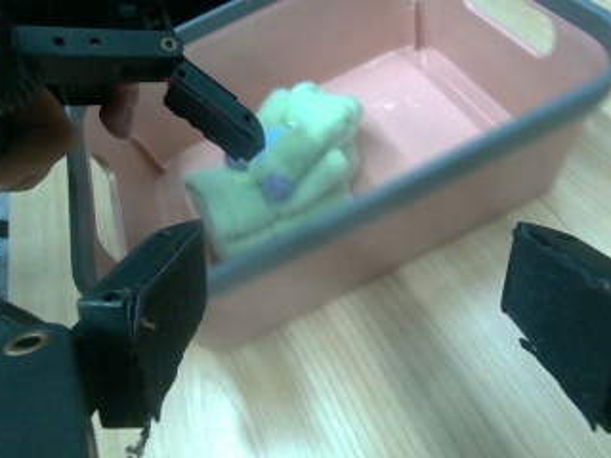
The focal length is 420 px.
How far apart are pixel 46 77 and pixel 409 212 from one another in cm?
15.1

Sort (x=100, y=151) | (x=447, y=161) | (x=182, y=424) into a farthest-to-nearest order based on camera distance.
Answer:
1. (x=100, y=151)
2. (x=182, y=424)
3. (x=447, y=161)

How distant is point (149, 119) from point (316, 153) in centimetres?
14.4

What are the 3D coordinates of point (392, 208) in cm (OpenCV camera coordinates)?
(3.6, -0.8, 17.1)

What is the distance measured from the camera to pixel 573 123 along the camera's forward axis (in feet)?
0.599

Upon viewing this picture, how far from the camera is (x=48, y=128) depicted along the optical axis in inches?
7.02

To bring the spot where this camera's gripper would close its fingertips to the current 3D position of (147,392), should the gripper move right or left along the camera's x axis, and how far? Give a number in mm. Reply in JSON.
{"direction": "left", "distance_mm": 37}

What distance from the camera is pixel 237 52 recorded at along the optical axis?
29.3 cm

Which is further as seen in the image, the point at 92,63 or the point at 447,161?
the point at 447,161

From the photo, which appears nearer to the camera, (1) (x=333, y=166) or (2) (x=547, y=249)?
(2) (x=547, y=249)

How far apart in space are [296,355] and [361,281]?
0.055 meters

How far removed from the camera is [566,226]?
22.8 centimetres

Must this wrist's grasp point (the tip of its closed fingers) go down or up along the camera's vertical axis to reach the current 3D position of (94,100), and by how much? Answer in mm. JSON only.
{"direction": "up", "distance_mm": 58}

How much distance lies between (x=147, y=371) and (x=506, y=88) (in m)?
0.273

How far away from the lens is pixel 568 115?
169 millimetres

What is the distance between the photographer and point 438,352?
0.211 m

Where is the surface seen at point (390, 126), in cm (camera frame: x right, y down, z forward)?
(6.1, -7.3, 29.5)

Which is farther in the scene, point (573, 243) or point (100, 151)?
point (100, 151)

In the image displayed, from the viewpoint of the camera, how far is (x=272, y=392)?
0.731 feet

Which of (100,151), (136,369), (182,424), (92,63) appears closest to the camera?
(136,369)

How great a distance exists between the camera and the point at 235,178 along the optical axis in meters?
0.237

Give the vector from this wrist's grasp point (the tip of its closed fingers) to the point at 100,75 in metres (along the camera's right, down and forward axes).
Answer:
(-0.082, -0.060, 0.033)

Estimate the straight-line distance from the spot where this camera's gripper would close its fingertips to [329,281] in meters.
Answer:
0.107

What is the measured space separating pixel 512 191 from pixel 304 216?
0.115 metres

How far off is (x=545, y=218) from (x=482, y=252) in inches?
1.65

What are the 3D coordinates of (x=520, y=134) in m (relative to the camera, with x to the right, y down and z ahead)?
(0.088, -0.039, 0.167)

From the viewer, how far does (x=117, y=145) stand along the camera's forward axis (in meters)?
0.285
